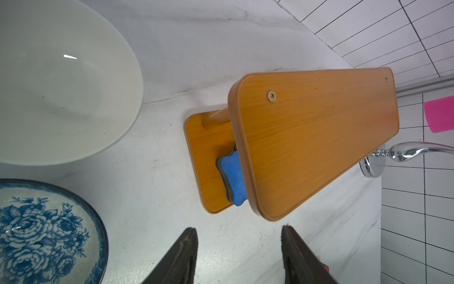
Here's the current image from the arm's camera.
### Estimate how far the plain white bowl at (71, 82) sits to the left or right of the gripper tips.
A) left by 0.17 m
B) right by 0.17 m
A) left by 0.17 m

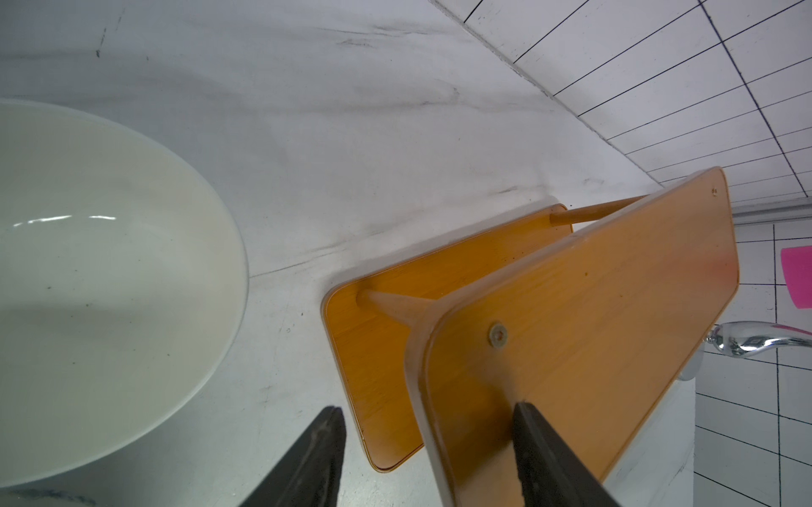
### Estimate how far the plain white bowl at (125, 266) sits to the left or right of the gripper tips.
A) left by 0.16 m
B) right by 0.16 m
A) left by 0.16 m

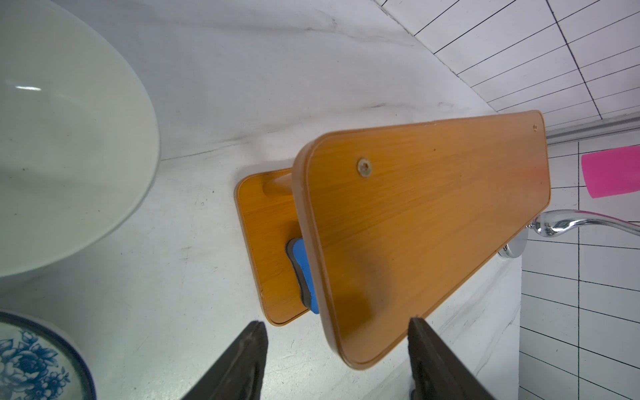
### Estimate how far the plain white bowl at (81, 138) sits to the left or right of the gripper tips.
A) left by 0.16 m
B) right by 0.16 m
A) left by 0.16 m

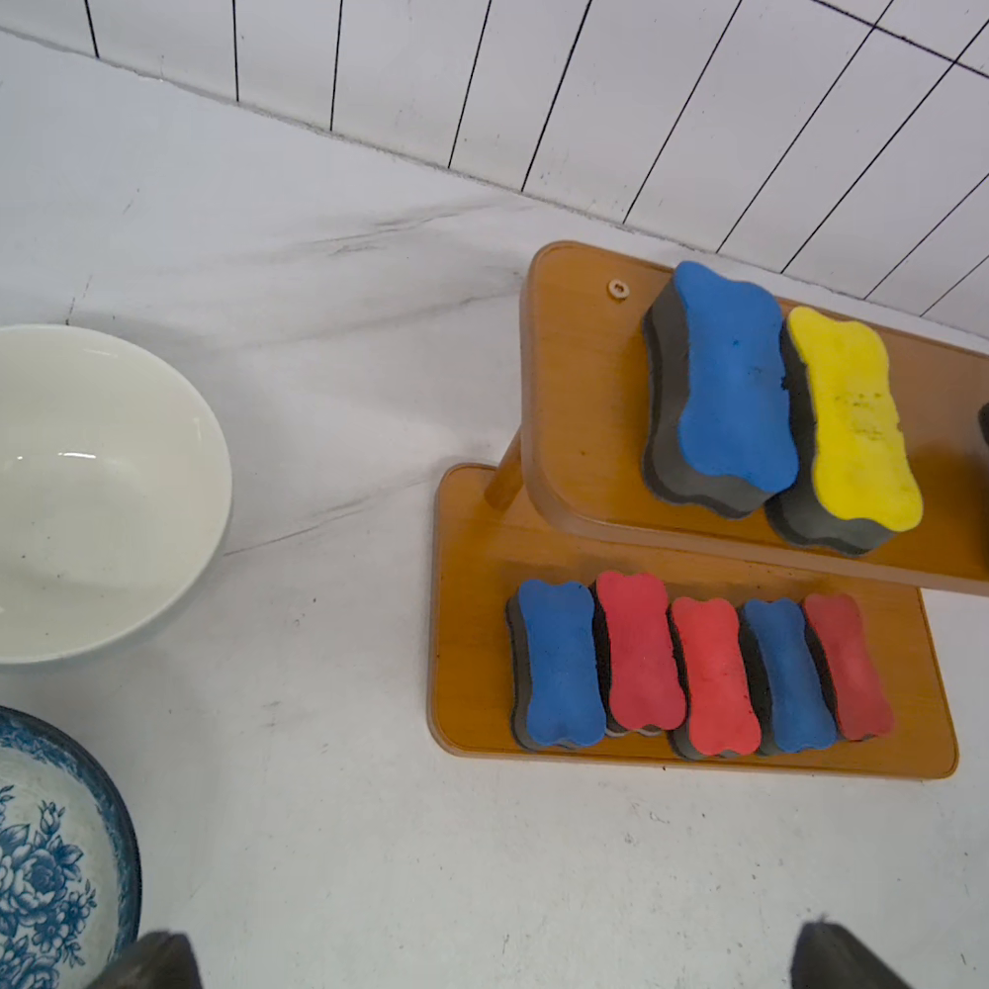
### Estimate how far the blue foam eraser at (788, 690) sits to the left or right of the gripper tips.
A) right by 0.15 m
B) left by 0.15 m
A) right by 0.15 m

